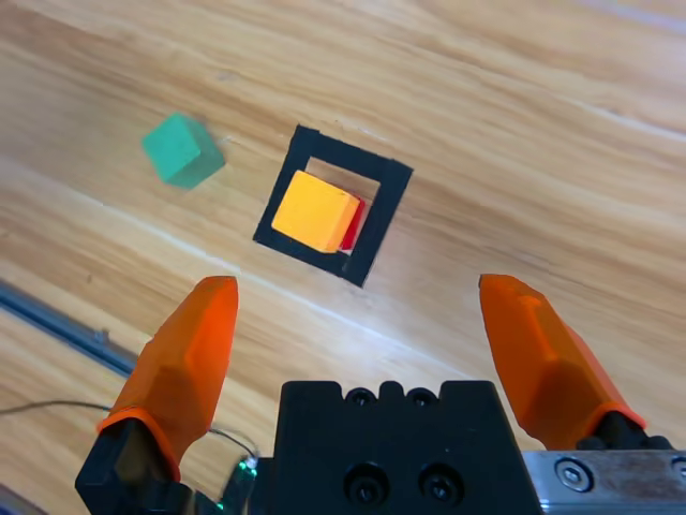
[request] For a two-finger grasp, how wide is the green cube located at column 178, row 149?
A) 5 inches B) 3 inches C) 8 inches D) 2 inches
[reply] D
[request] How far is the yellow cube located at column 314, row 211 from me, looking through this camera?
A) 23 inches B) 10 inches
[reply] B
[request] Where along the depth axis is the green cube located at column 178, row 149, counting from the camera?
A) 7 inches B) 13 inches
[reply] B
